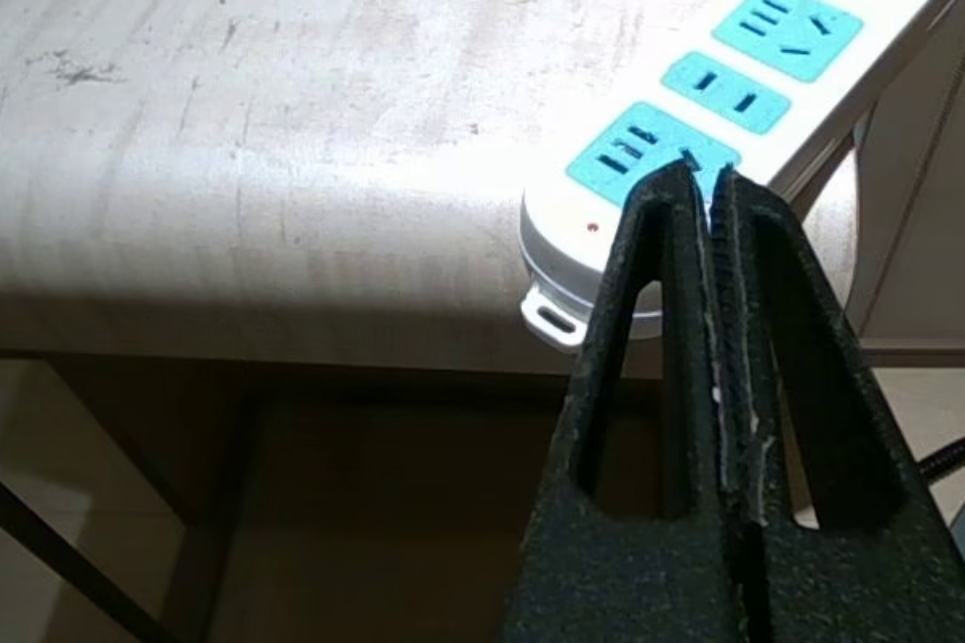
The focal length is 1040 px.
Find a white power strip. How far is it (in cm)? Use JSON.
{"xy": [752, 88], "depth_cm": 27.2}
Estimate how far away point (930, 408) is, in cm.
108.7
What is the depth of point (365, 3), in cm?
34.0
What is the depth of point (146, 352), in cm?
33.0
